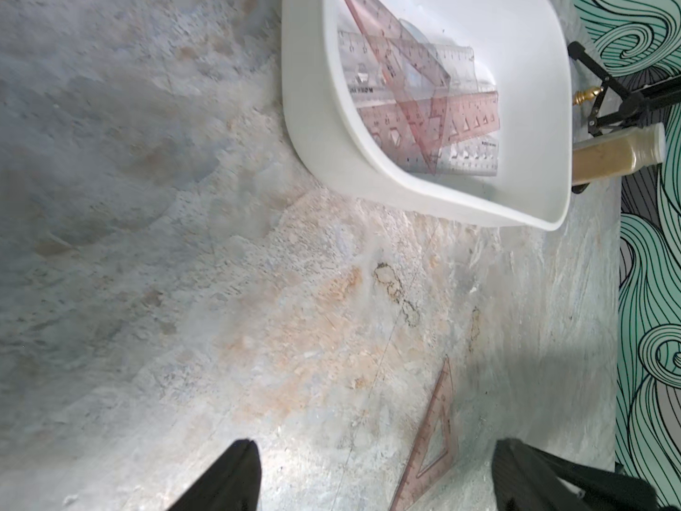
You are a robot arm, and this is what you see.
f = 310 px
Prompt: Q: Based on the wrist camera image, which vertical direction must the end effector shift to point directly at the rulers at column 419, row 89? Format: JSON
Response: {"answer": "up"}

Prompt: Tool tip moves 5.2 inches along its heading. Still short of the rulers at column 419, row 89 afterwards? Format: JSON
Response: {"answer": true}

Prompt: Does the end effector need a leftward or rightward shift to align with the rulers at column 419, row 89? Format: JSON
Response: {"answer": "right"}

